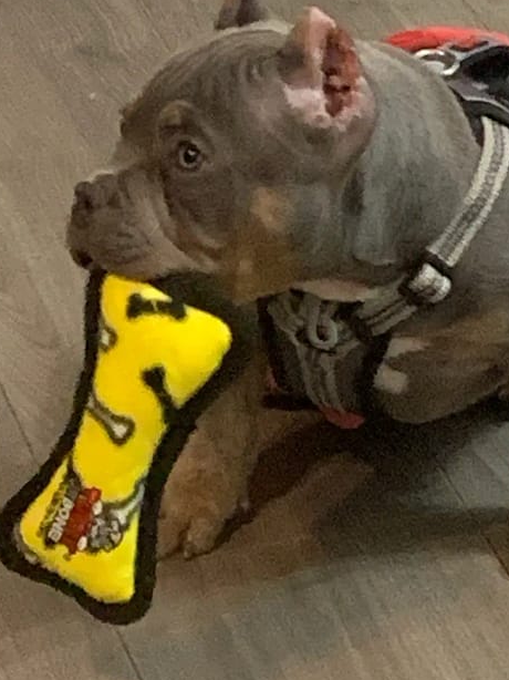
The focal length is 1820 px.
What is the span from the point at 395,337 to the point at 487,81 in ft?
0.76

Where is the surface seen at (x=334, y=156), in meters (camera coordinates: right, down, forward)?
(0.05, -0.12, 1.22)

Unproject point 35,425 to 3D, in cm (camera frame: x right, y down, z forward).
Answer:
(-20, 8, 166)

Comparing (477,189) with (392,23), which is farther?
(392,23)

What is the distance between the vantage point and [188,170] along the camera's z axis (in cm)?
122

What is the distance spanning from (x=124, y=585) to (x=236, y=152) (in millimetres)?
342

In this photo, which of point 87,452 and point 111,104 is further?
point 111,104

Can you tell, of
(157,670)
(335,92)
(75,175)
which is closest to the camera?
(335,92)

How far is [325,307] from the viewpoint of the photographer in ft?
4.60

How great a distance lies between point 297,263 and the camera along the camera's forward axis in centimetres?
127

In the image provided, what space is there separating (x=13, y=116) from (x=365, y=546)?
755mm

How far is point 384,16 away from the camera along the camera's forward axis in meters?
2.20

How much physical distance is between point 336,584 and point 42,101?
2.61ft

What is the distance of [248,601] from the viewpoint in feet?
4.91

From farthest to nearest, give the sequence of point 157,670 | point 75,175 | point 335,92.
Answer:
point 75,175
point 157,670
point 335,92

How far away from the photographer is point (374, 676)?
1.43 metres

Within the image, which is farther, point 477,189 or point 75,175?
point 75,175

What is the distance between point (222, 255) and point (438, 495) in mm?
418

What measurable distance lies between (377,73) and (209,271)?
0.18 metres

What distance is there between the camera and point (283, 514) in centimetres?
157

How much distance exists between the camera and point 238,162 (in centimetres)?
121

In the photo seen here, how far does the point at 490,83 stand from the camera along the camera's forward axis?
1473 mm

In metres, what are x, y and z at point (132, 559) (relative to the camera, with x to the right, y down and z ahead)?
(-0.09, 0.16, 1.34)
